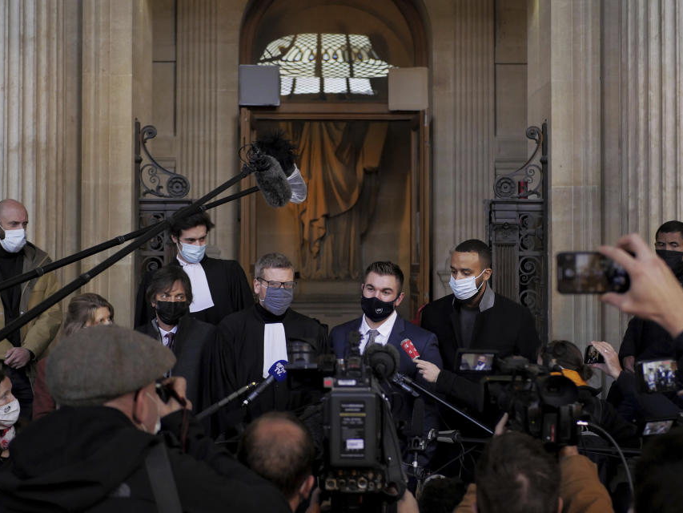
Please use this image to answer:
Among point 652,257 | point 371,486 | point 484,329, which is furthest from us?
point 484,329

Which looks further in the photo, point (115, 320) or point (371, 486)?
point (115, 320)

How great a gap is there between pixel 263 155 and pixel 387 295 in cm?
108

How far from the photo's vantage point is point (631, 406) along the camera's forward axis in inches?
182

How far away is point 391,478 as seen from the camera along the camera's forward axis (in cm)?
298

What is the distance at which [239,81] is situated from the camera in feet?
33.9

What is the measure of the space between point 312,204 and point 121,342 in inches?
441

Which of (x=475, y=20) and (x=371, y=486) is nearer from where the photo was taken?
(x=371, y=486)

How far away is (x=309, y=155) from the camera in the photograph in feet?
44.7

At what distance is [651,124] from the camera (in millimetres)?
6568

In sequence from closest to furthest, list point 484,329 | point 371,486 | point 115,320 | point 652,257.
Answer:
1. point 652,257
2. point 371,486
3. point 484,329
4. point 115,320

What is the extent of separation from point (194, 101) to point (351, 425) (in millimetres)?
8000

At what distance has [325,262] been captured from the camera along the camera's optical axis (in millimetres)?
13671

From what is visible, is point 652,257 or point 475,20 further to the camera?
point 475,20

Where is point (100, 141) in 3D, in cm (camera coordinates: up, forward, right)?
(90, 708, -188)

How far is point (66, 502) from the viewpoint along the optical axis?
7.00 ft

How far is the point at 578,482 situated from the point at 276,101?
8.16 m

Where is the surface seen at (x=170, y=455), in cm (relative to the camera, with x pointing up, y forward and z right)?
(-50, 229, -43)

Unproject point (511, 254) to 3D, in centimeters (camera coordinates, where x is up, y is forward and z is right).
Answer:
(2, 712, 133)

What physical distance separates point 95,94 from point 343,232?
699 centimetres

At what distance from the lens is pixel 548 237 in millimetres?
7005

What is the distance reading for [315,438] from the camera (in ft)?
11.7

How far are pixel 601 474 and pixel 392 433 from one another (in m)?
1.53
